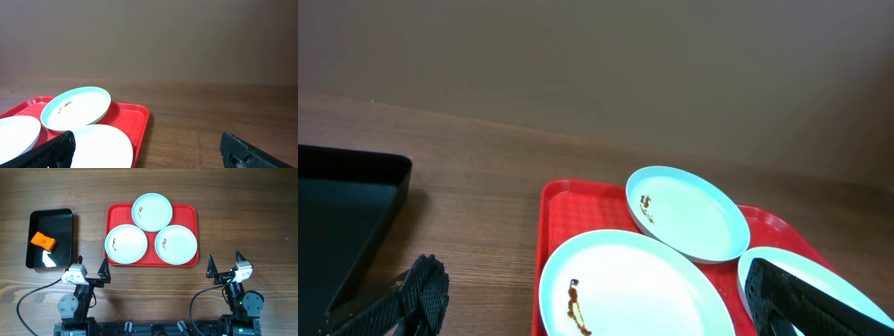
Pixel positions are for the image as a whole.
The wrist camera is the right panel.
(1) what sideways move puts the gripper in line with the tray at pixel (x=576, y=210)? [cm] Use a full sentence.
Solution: Measured left/right from the fingertips, the tray at pixel (x=576, y=210) sits 2.7 centimetres to the left.
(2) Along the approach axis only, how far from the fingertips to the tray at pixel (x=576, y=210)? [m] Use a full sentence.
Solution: Measured along the approach axis, the fingertips are short of the tray at pixel (x=576, y=210) by 0.274 metres.
